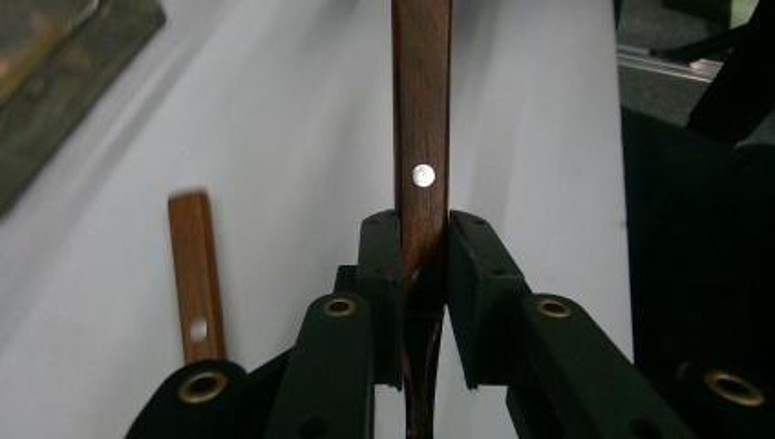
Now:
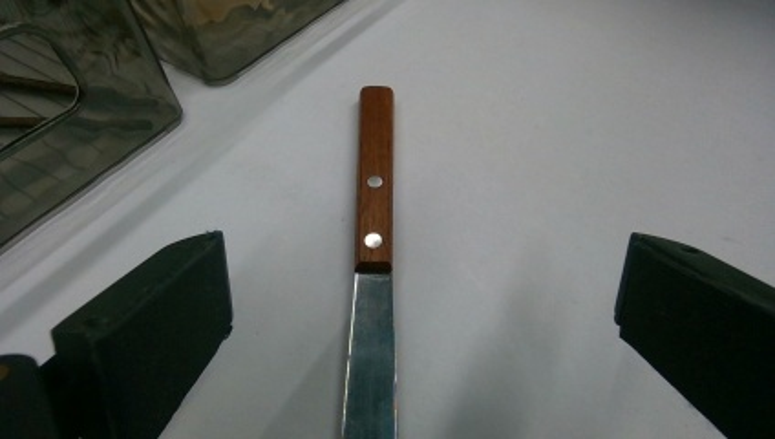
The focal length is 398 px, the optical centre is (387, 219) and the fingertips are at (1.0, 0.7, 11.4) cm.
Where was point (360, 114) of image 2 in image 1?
[171, 235]
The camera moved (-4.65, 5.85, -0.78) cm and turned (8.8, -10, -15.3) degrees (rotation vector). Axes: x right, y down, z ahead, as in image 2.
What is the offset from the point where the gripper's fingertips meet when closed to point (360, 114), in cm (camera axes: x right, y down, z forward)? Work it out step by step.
Same point in image 1: (171, 235)
Lens distortion: small
Without the rotation = (171, 235) rotated by (-8.8, 10, 15.3) degrees = (247, 248)
Disparity in y = 248 - 114 = 134 px
Pixels from centre = 248 - 219 = 29 px
Depth = (focal length * move down - pixels from centre * move ahead) / disparity = (398 * 5.85 - 29 * (-0.78)) / 134 = (2328.3 - (-22.62)) / 134 = 2350.92 / 134 = 17.5 cm
Right of the camera = (x - centre x) * depth / focal length = (360 - 387) * 17.5 / 398 = -1.2 cm
Down from the camera = (y - centre y) * depth / focal length = (114 - 219) * 17.5 / 398 = -4.6 cm
From the fingertips = (right, down, depth) - fingertips = (-1.2, -4.6, 17.5) - (1.0, 0.7, 11.4) = (-2.2, -5.3, 6.1) cm
Is that point where the fingertips would close? no
